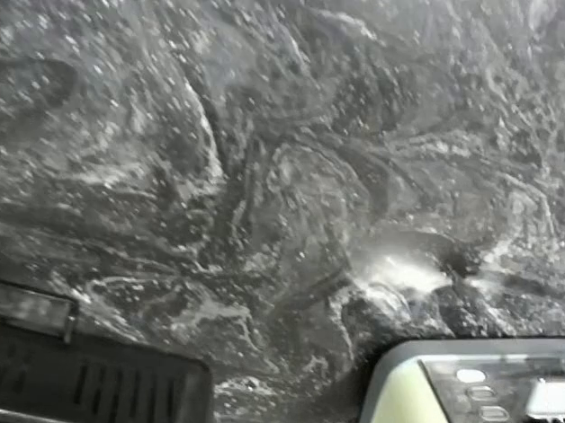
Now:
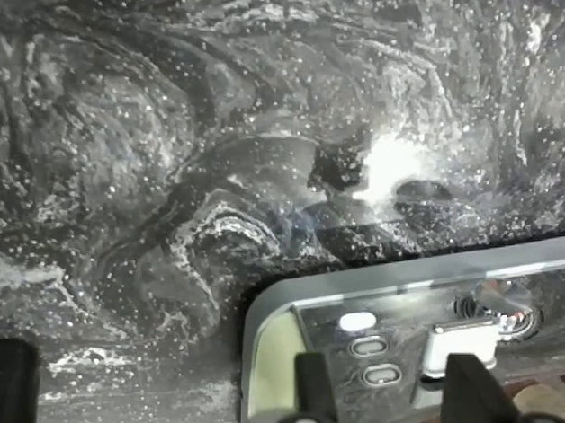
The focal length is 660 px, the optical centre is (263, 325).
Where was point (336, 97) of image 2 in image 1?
[472, 209]
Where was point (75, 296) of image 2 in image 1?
[251, 333]
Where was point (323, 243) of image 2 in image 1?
[442, 317]
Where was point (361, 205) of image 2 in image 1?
[476, 291]
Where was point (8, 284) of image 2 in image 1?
[207, 316]
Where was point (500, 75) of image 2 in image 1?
out of view
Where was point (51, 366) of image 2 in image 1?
[216, 388]
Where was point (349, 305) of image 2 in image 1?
[463, 364]
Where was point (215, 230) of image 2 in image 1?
[366, 295]
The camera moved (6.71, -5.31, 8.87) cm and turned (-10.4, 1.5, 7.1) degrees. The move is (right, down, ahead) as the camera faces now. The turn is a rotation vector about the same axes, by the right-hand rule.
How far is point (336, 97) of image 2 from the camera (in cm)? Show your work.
Same point in image 1: (472, 209)
Lens distortion: small
Corrected for the turn = (472, 209) rotated by (10.4, -1.5, -7.1) degrees = (440, 56)
Shift in x = 440 - 336 = 104 px
Pixels from centre = 440 - 263 = 177 px
Depth = (focal length * move right - pixels from centre * move ahead) / shift = (660 * 6.71 - 177 * 8.87) / 104 = (4428.6 - 1569.99) / 104 = 2858.61 / 104 = 27.5 cm
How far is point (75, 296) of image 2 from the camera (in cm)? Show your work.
Same point in image 1: (251, 333)
Lens distortion: small
Corrected for the turn = (251, 333) rotated by (10.4, -1.5, -7.1) degrees = (227, 215)
Shift in x = 227 - 75 = 152 px
Pixels from centre = 227 - 263 = -36 px
Depth = (focal length * move right - pixels from centre * move ahead) / shift = (660 * 6.71 - (-36) * 8.87) / 152 = (4428.6 - (-319.32)) / 152 = 4747.92 / 152 = 31.2 cm
